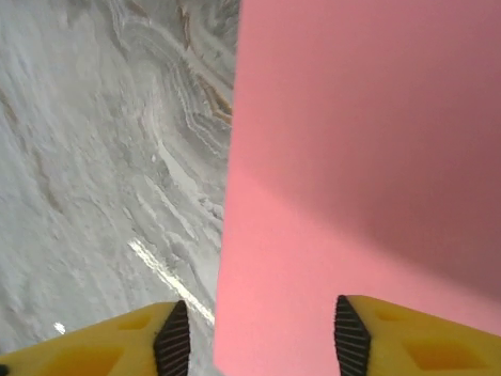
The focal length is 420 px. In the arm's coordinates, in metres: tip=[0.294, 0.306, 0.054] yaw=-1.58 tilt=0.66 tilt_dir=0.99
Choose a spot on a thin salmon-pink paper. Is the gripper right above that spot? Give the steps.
Thin salmon-pink paper: pixel (412, 161)
Spot straight below the gripper: (333, 262)
Gap right in the image ~ 0.023 m
Gap up in the image ~ 0.031 m
Image right, in the arm's axes = (cos(yaw), sin(yaw)) = (cos(-1.58), sin(-1.58)) = (-0.009, -1.000)
Image up, in the arm's axes = (-sin(yaw), cos(yaw)) = (1.000, -0.009)
Move = gap right * image right + gap up * image up = 0.023 * (-0.009, -1.000) + 0.031 * (1.000, -0.009) = (0.031, -0.023) m
Goal = tip + move = (0.294, 0.306) + (0.031, -0.023) = (0.325, 0.283) m
Length of the move = sqrt(0.031**2 + (-0.023)**2) = 0.039 m
Lined up (within 0.02 m)? 0.039 >= 0.02, so no
